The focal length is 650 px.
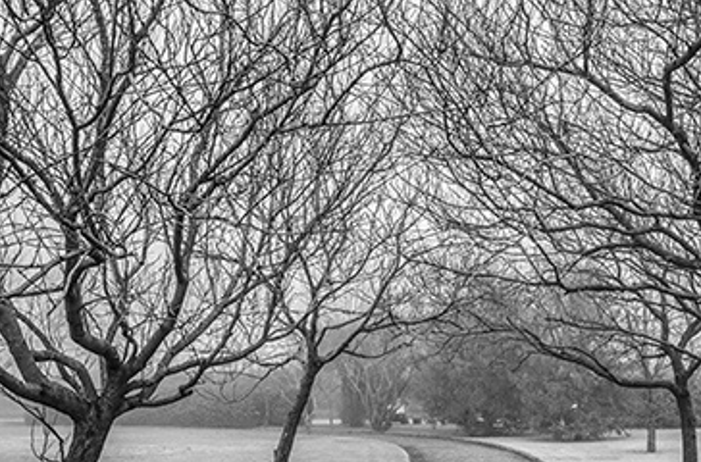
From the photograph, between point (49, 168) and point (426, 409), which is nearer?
point (49, 168)

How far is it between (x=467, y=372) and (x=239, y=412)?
20.8 metres

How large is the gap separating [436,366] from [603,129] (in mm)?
33621

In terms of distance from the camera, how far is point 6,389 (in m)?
6.36

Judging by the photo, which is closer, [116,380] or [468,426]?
[116,380]

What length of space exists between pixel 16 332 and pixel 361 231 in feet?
22.7

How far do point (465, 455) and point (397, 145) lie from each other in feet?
59.9

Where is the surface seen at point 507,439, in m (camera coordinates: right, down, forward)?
(9.19, 12.22, 36.34)

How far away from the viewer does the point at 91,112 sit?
5866 mm

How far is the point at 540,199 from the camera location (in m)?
7.63

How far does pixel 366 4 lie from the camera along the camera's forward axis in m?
6.01

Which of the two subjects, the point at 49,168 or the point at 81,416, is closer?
the point at 49,168

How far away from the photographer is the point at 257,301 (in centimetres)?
1136

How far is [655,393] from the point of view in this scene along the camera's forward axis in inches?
1174

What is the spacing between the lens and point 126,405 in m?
7.04

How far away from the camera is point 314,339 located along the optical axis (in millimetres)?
12221

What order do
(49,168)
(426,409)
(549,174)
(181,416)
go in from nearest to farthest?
1. (49,168)
2. (549,174)
3. (426,409)
4. (181,416)

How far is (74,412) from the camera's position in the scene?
21.2ft

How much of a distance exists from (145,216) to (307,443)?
30.7 m

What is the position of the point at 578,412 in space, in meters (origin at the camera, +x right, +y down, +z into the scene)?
(12.76, 10.19, 34.16)

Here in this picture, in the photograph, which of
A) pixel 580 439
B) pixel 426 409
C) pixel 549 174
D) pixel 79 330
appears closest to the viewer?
pixel 79 330

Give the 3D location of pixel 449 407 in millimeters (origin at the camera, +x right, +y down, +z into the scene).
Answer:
(6293, 11032, 39714)

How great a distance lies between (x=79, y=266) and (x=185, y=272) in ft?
7.20
